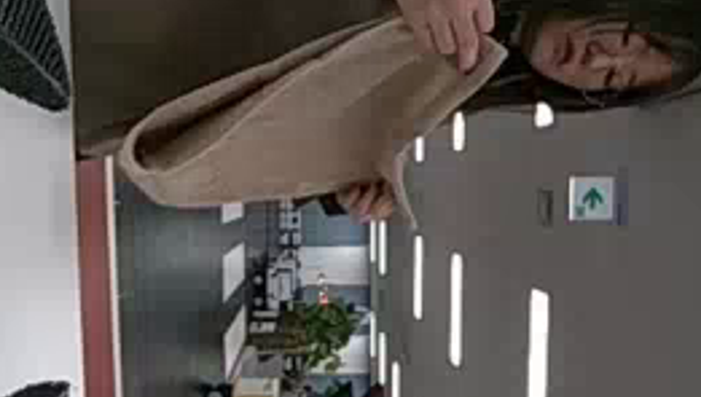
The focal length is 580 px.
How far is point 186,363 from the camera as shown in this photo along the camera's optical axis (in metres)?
4.686

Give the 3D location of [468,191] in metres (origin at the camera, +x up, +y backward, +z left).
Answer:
(0.061, -6.281, -1.224)

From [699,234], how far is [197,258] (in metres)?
3.978

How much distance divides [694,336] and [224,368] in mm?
5170

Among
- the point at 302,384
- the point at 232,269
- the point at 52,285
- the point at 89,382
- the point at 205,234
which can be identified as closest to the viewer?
the point at 52,285

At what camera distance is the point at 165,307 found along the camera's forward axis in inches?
161.63

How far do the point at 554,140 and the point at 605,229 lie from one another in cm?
93.9

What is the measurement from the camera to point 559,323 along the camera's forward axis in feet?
12.855

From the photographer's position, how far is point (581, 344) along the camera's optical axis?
3.592 metres

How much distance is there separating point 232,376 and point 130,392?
414.0 cm

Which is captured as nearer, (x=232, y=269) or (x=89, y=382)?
(x=89, y=382)

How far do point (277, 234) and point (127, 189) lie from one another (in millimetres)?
8617

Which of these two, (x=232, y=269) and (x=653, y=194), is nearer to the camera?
(x=653, y=194)

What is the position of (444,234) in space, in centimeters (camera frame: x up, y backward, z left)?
(-46.2, -738.2, -115.2)

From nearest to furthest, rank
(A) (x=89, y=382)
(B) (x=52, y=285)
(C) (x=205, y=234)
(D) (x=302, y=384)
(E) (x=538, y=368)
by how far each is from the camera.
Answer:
1. (B) (x=52, y=285)
2. (A) (x=89, y=382)
3. (E) (x=538, y=368)
4. (C) (x=205, y=234)
5. (D) (x=302, y=384)

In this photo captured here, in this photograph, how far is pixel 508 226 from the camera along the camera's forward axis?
4.969 meters

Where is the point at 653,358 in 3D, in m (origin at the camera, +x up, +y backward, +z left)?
(-0.766, -2.850, -1.440)

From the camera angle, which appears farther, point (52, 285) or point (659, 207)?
point (659, 207)

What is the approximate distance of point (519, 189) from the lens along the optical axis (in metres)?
4.750

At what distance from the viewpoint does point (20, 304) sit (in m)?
0.512

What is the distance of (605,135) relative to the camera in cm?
338.8

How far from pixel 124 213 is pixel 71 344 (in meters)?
2.826

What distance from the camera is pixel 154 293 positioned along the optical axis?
3.853 meters
